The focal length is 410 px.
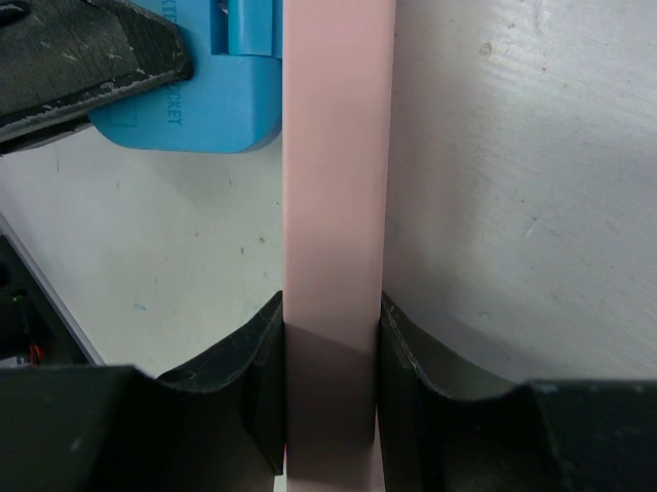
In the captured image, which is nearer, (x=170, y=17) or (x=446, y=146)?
(x=170, y=17)

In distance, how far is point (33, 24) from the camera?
94mm

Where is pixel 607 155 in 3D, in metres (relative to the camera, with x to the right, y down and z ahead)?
(0.070, -0.025, 0.103)

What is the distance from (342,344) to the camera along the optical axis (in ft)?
0.365

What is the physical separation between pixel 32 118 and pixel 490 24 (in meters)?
0.125

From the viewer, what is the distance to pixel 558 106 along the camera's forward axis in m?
0.108

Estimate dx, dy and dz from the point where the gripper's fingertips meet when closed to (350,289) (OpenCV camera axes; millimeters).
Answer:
(5, -8, -41)

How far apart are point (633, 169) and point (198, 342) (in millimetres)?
213

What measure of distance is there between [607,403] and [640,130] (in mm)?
95

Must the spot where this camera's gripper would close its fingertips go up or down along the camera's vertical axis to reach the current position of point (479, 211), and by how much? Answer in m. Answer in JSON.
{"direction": "up", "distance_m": 0.031}

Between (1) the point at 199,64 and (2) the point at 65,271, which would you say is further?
(2) the point at 65,271

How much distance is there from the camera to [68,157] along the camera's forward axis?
0.981ft

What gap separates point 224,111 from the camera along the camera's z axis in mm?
108

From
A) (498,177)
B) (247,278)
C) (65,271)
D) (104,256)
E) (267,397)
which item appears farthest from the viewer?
(65,271)

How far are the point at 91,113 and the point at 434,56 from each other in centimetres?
10.7

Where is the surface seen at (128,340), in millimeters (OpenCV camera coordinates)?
(-147, 62, 283)

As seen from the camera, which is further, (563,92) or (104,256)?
(104,256)

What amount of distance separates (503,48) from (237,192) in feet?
0.410

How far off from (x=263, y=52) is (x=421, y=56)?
0.053 m

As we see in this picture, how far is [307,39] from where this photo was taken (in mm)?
96

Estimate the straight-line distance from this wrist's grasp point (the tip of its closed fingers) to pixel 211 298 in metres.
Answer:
0.093

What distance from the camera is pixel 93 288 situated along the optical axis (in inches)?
12.02

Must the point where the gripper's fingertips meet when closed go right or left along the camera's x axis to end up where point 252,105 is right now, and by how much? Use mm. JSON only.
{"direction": "left", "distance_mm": 21}

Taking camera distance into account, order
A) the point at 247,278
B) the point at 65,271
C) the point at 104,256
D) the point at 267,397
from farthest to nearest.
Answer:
the point at 65,271 → the point at 104,256 → the point at 247,278 → the point at 267,397

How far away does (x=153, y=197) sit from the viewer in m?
0.236

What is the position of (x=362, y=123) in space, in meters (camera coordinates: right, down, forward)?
(0.006, -0.032, 0.100)

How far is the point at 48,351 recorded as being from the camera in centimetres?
35.7
